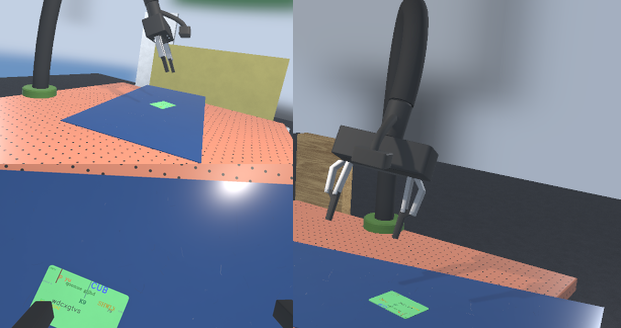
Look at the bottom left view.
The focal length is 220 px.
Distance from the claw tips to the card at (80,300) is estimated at 0.136 meters.
